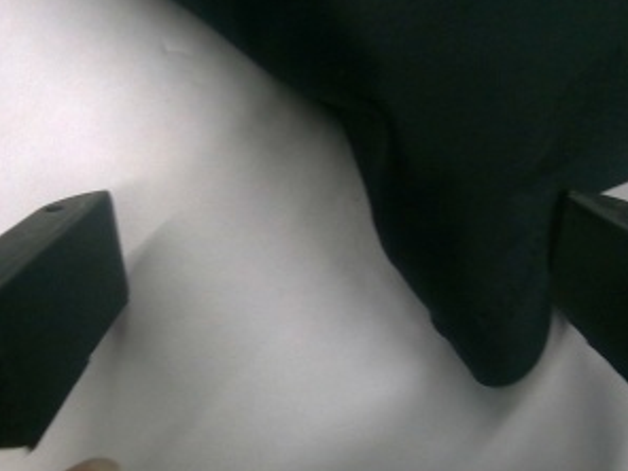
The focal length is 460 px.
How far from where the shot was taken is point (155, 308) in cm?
9.5

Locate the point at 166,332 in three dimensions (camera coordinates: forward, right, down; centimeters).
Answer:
(9.4, -3.0, 2.0)

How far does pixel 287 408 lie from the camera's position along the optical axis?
0.09 metres

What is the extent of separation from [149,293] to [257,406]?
1.26 inches

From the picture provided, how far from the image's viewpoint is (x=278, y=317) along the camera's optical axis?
95 millimetres

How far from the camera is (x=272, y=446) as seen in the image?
0.09 meters

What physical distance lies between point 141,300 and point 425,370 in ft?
0.20

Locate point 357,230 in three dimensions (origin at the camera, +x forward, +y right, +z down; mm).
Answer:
(100, 9, -1)

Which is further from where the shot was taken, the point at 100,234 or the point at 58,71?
the point at 58,71

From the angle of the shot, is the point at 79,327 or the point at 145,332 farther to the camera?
the point at 145,332

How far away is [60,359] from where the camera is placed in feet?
0.22

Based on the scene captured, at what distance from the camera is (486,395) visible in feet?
0.30

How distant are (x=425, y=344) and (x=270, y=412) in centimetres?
3.4

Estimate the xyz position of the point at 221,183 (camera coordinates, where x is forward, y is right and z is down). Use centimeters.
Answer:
(10.2, -2.0, -1.1)

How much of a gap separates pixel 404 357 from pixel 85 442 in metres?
0.07

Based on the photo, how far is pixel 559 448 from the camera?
0.09 m

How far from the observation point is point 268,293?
0.315 ft

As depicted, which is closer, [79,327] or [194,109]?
[79,327]

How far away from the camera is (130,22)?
0.364 feet

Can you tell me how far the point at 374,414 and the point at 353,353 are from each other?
0.01 m

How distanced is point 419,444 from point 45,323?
7.0cm
